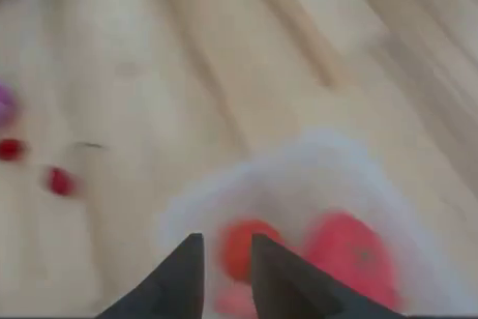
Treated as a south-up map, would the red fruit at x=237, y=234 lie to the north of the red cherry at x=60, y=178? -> yes
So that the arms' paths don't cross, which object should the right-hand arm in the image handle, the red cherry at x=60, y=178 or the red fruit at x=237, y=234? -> the red fruit
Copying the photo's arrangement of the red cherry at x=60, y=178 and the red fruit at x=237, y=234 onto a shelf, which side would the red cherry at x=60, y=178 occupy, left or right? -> left
